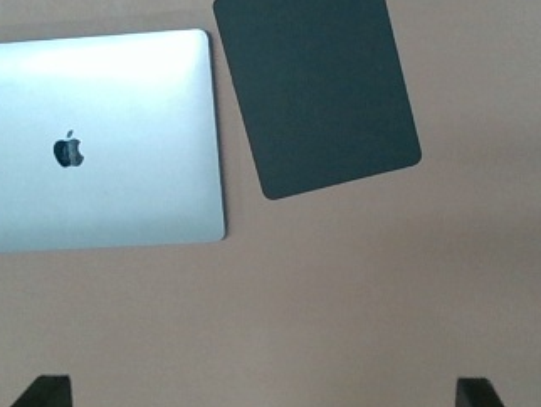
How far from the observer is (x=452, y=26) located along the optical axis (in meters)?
0.615

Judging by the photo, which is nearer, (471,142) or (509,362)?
(471,142)

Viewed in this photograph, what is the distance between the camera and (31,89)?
0.652m

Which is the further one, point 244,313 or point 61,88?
point 244,313

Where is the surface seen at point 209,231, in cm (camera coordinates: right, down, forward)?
(-6.1, 2.7, 66.9)

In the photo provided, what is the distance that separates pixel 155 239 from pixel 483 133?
1.139 feet

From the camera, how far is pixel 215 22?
0.632 m

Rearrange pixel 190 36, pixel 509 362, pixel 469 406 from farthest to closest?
pixel 509 362, pixel 190 36, pixel 469 406

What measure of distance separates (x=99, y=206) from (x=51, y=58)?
0.506 feet

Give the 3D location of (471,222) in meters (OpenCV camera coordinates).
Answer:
(0.204, 0.019, 0.654)

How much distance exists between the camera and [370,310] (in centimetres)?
68.1

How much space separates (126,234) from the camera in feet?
2.221

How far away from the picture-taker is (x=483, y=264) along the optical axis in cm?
66.2

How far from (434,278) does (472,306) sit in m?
0.051

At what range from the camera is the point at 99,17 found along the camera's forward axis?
0.640 m

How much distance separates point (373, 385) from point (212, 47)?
1.278ft

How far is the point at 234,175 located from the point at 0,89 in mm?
247

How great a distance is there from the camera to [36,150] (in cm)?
66.5

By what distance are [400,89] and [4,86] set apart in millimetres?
393

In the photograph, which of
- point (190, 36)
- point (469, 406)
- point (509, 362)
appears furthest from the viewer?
point (509, 362)

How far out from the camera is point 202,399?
716 mm

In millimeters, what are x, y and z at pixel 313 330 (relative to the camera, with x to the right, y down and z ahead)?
(46, 132, 691)

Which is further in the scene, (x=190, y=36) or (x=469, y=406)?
(x=190, y=36)
